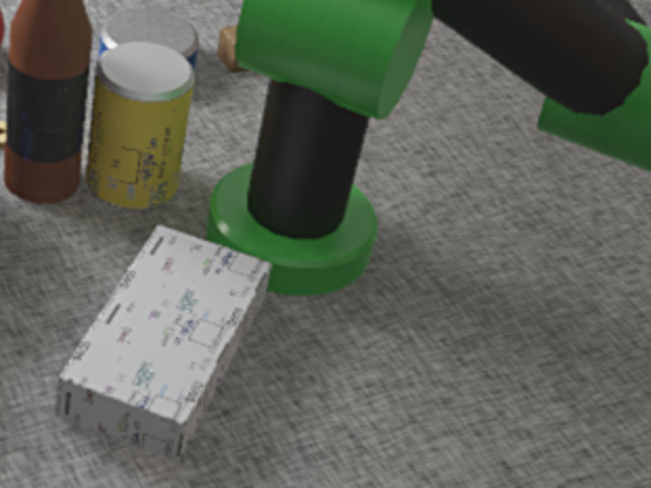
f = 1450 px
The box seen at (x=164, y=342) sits 96 centimetres from the camera.
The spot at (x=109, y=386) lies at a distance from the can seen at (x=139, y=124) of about 23 centimetres.
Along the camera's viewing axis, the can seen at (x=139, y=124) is 106 centimetres out.
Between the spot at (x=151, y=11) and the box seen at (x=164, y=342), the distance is 41 centimetres.
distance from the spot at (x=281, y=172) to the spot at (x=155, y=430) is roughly 22 centimetres
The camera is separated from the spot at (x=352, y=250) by 108 centimetres.
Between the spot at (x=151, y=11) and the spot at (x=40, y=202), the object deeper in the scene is the spot at (x=151, y=11).
